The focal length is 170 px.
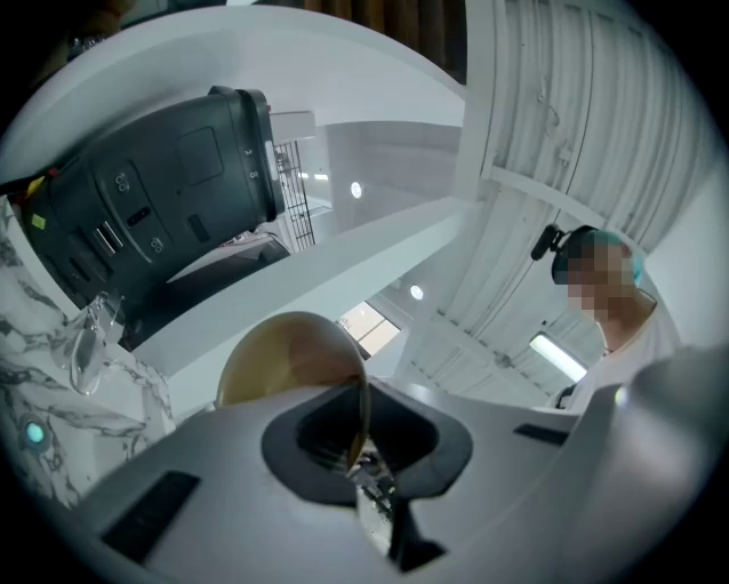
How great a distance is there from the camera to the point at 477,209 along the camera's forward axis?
3.915 ft

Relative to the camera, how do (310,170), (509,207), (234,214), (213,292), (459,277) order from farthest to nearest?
(310,170) → (459,277) → (509,207) → (213,292) → (234,214)

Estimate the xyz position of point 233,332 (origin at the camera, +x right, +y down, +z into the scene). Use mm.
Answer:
(-345, 106, 384)

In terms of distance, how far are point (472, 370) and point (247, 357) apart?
2.997 meters

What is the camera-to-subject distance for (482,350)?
1925 mm

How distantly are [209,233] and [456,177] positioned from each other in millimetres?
1567

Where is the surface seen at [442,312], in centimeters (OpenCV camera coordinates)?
(108.2, 28.5, 226.0)

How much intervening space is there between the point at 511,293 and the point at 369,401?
1955 millimetres

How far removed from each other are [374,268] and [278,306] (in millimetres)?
362

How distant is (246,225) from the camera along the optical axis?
569mm

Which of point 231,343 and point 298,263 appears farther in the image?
point 298,263

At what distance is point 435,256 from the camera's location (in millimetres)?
1712

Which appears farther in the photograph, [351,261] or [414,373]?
[414,373]

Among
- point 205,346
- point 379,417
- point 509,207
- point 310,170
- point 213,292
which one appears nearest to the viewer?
point 379,417

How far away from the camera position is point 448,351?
2486 mm

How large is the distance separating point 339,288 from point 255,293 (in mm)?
273

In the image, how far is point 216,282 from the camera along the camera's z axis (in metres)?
0.678

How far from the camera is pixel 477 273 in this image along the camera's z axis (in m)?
1.620

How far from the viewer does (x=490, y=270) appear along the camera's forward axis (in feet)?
4.884

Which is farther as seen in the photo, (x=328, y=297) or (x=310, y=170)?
(x=310, y=170)

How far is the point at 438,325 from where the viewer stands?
226.2 cm

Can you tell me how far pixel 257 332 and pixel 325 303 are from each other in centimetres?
43.4

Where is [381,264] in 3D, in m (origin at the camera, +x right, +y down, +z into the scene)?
(0.064, -0.106, 0.659)
